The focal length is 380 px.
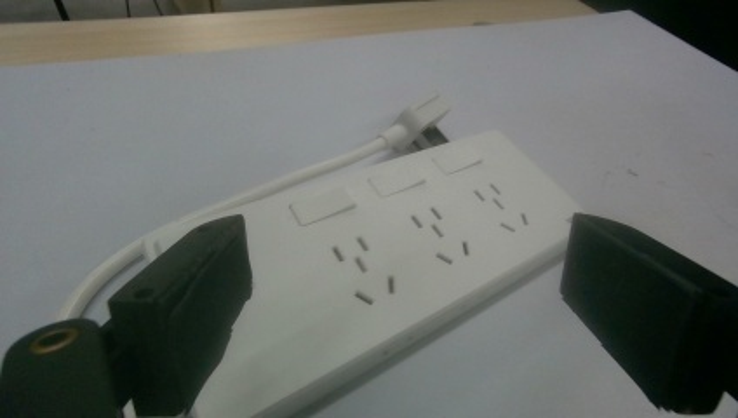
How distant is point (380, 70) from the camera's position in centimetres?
31.3

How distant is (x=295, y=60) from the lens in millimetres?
300

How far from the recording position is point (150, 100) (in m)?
0.244

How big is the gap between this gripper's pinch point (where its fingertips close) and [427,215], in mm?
80

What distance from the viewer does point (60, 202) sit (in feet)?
0.612

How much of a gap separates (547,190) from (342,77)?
0.571ft

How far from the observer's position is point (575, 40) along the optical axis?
430 millimetres

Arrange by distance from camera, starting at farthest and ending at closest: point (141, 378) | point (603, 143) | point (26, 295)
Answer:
point (603, 143), point (26, 295), point (141, 378)

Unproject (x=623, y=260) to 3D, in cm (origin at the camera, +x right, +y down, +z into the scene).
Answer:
(4.5, 0.9, 6.6)

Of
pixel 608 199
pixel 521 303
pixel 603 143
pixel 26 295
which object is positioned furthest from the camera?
pixel 603 143

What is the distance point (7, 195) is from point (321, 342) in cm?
17.5

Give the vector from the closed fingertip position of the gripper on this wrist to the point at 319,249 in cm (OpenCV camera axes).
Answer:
(-3.1, 1.0, 5.3)

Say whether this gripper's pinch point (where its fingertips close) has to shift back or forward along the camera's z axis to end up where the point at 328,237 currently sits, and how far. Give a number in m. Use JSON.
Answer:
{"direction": "forward", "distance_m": 0.058}

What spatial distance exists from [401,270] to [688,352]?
0.381ft

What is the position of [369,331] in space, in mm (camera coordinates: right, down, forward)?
(0, 48, 147)

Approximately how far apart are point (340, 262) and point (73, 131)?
17.9cm

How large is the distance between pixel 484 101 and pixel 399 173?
0.151 meters

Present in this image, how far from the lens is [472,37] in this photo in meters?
0.384

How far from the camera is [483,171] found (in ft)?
0.722

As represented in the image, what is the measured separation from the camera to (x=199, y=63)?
276 mm

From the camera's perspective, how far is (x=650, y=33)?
1.604 feet

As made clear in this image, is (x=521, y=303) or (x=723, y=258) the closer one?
(x=521, y=303)

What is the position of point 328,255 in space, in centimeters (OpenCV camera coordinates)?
(-1.8, 2.0, 16.5)

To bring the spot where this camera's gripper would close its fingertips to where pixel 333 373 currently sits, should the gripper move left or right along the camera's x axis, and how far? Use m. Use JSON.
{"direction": "left", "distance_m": 0.022}

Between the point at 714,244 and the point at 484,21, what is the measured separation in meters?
0.335

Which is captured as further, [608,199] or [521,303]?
[608,199]

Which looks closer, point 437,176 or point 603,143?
point 437,176
